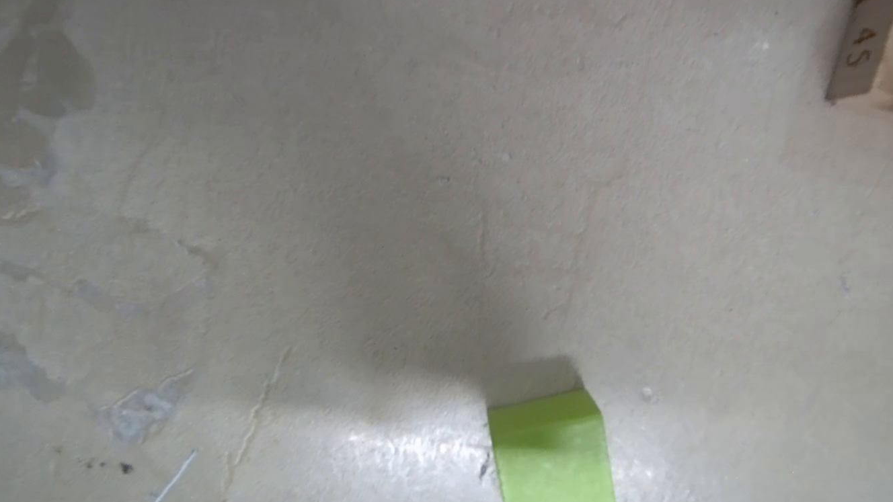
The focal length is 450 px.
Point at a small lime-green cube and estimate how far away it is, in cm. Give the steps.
Position in the image: (553, 468)
Edge pixels: (497, 475), (608, 452)
Size in the image = √((608 − 497)² + (475 − 452)²) = 113 px
True size ≈ 3.0 cm
Depth = focal length × true size ÷ size in the image = 450 × 3.0 ÷ 113 = 11.9 cm
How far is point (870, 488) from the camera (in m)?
0.15
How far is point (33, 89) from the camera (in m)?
0.11
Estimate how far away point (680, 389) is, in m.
0.14
